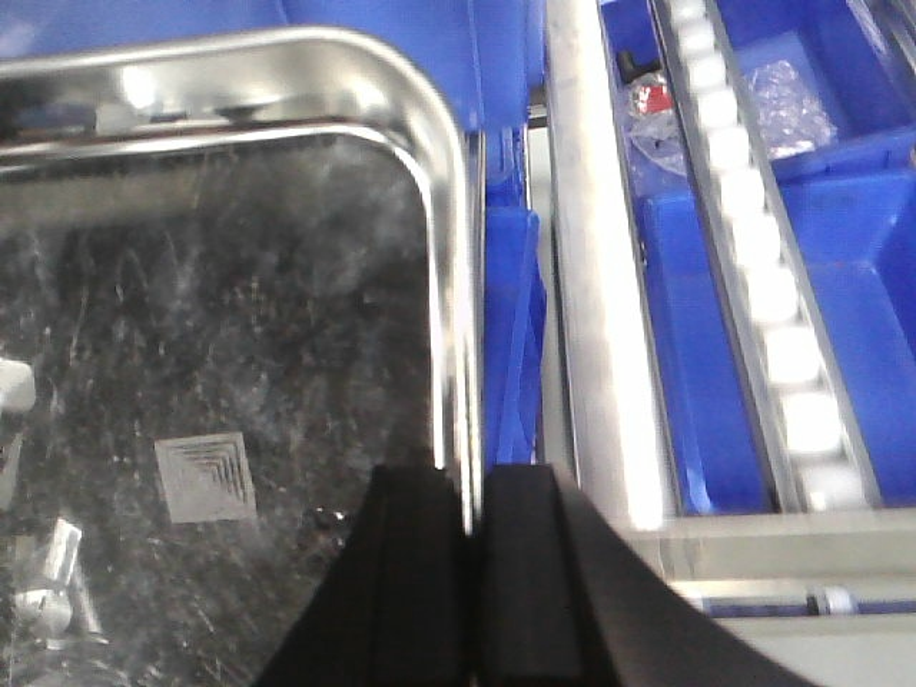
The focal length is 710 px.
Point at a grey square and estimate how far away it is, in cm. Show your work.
Position in the image: (205, 477)
Edges: (160, 485), (251, 474)
Size in the image = sqrt((251 - 160)^2 + (485 - 474)^2) = 92 px
Physical size: about 2.0 cm
Distance = focal length * physical size / size in the image = 710 * 2.0 / 92 = 15.4 cm
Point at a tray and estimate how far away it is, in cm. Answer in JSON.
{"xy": [231, 317], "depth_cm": 16.3}
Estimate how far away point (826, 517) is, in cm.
27.9
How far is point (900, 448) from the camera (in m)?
0.77
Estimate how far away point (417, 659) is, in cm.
7.5
